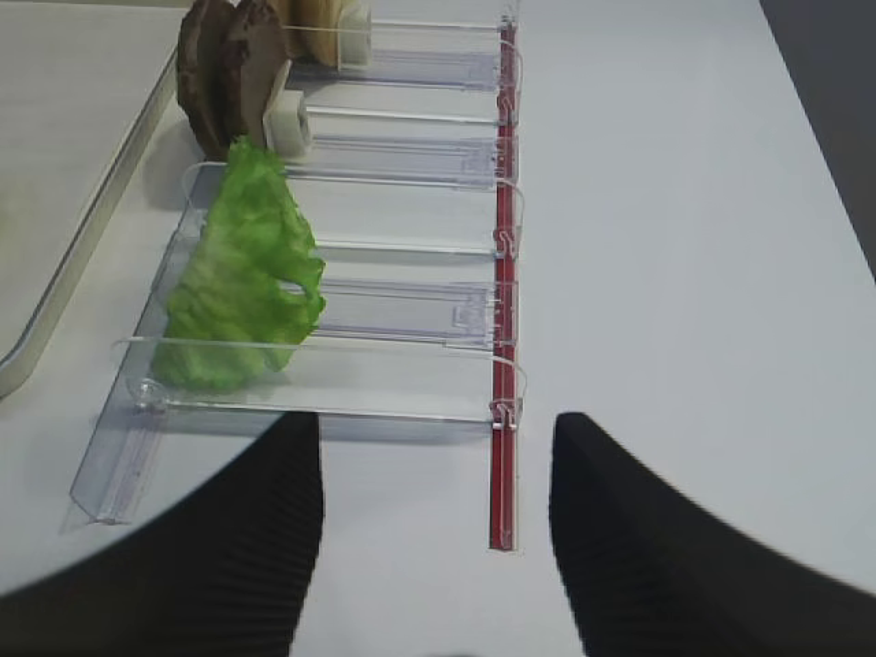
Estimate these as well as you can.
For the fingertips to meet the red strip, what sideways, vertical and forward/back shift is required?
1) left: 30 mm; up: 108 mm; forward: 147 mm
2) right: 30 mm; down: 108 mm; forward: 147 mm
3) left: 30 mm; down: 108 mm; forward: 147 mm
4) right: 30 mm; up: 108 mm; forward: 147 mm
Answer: 2
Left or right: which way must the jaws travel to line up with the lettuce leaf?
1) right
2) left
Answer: 2
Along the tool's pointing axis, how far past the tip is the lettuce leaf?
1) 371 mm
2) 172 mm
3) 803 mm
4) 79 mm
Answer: 2
